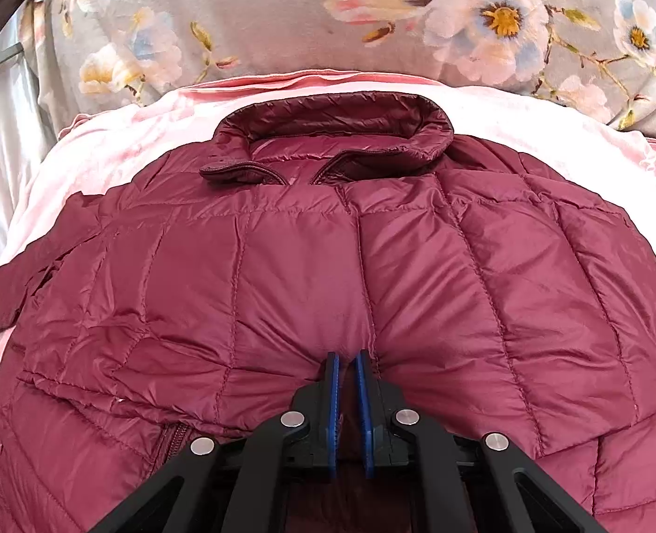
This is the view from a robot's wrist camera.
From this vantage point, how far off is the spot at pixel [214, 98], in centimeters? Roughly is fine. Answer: 44 cm
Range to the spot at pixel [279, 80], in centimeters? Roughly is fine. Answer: 42 cm
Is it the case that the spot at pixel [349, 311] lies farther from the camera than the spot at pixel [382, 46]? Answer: no
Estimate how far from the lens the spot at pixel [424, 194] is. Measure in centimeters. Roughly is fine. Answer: 16 cm
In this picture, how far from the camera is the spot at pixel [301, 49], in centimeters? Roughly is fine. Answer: 37 cm
